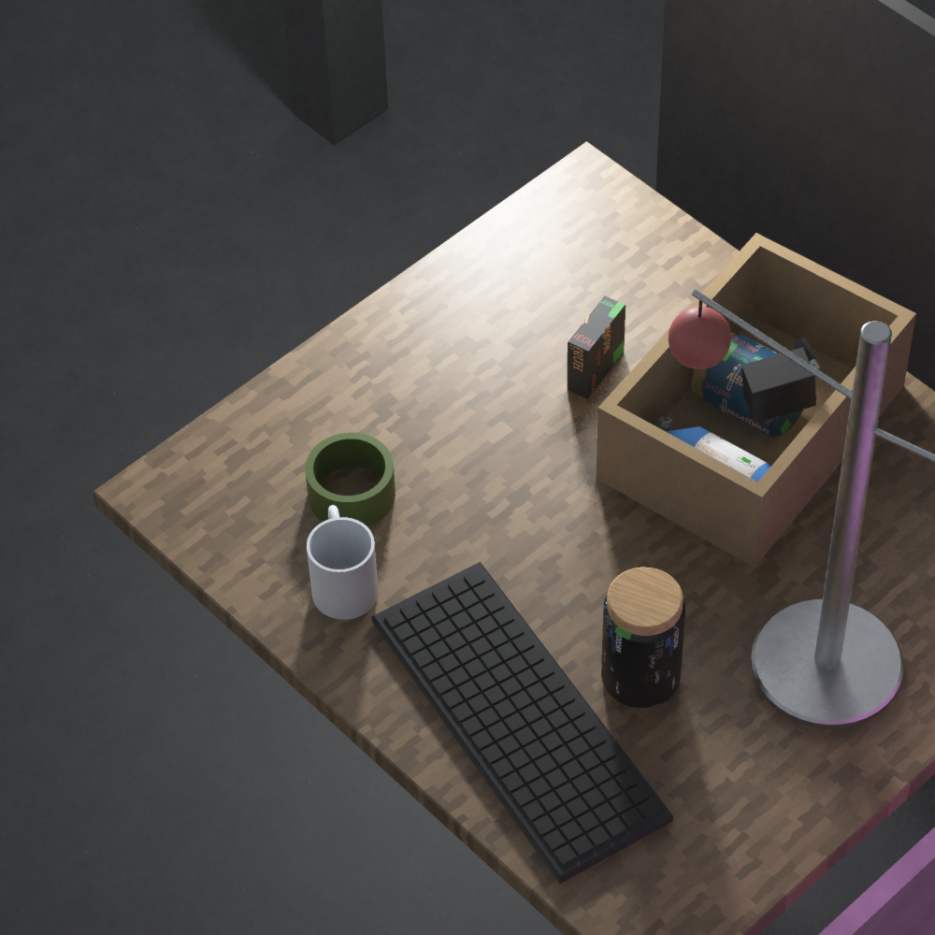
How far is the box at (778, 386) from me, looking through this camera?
about 2.8 m

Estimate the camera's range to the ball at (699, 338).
about 2.4 m

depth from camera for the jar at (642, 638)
about 2.6 m

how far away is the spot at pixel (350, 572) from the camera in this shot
about 2.7 m

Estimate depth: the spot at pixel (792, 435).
about 2.9 m

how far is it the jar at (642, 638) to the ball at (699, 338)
about 0.3 m

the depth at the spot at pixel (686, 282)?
about 3.0 m

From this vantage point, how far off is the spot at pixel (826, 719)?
about 2.7 m

